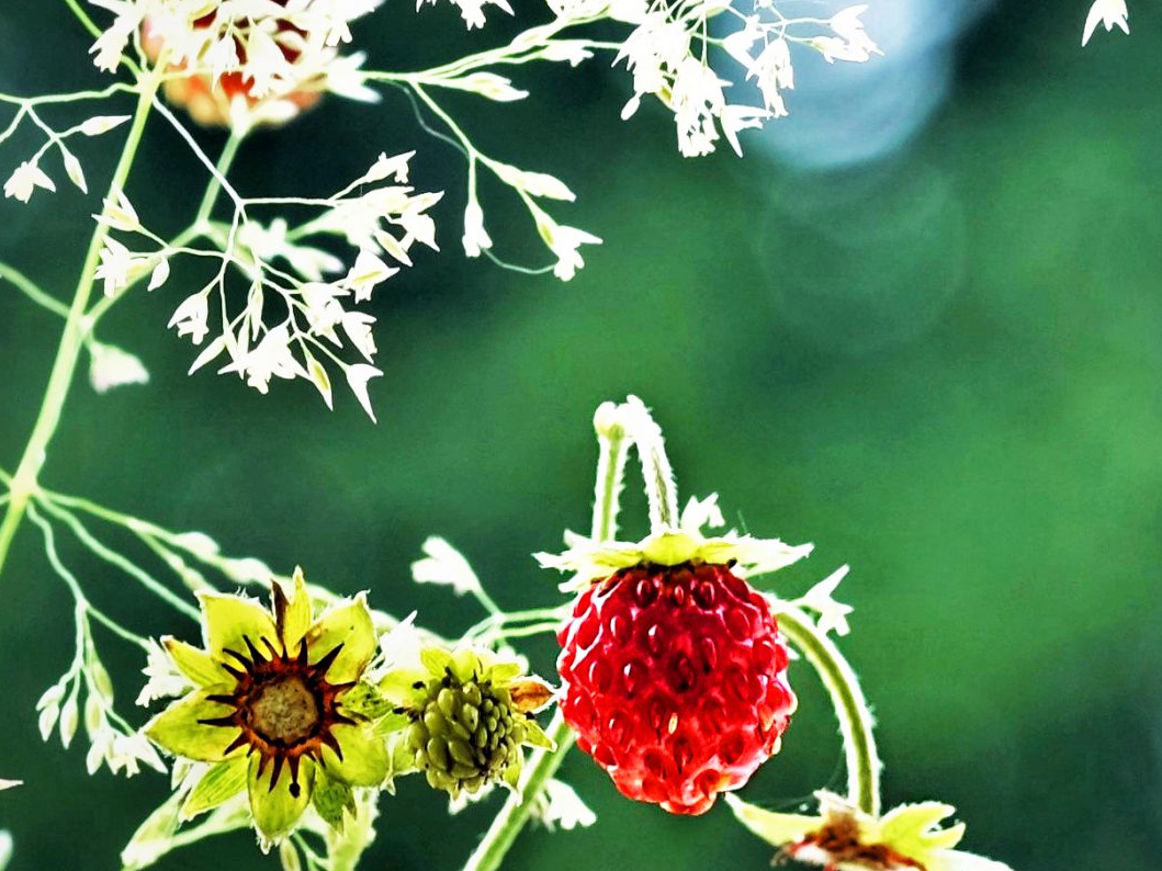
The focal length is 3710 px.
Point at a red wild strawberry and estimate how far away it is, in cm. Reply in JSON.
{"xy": [674, 682], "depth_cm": 18.4}
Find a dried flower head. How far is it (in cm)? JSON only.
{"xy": [879, 848], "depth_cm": 19.7}
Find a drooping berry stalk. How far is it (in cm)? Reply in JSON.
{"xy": [533, 775], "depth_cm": 17.9}
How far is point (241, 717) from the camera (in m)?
0.180
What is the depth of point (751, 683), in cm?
18.6
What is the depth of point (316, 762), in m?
0.178
